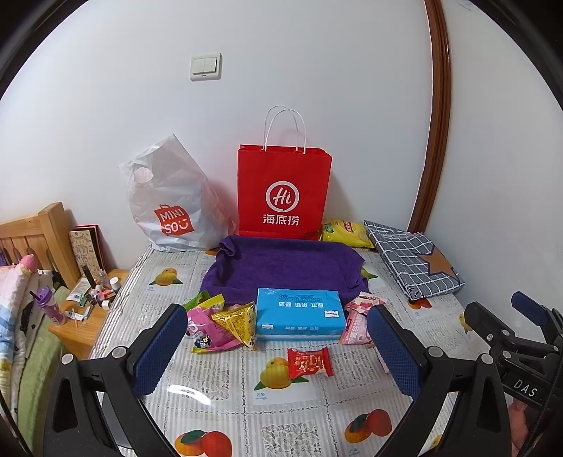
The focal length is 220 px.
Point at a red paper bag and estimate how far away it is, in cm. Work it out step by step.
Pixel: (283, 191)
Edge pixels: (237, 170), (329, 175)
Apparent size = √((329 − 237)² + (175 − 170)²) = 92 px
True size ≈ 22.4 cm
Depth = focal length × true size / apparent size = 220 × 22.4 / 92 = 53.6 cm
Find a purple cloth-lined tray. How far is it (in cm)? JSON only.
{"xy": [284, 263], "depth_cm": 55.0}
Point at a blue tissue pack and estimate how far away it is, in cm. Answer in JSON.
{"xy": [298, 314], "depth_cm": 34.6}
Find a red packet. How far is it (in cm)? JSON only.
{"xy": [309, 362], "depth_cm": 30.6}
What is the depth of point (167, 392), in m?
0.243
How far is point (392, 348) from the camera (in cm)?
7.7
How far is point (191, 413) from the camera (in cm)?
22.3
